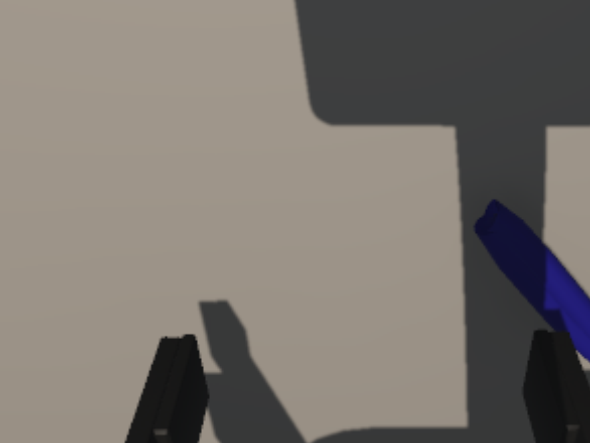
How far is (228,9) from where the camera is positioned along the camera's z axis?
0.309ft

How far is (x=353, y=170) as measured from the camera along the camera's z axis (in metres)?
0.110

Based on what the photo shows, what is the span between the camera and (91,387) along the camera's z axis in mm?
154

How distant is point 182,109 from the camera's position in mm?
106

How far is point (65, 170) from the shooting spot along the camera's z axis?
11.5 centimetres
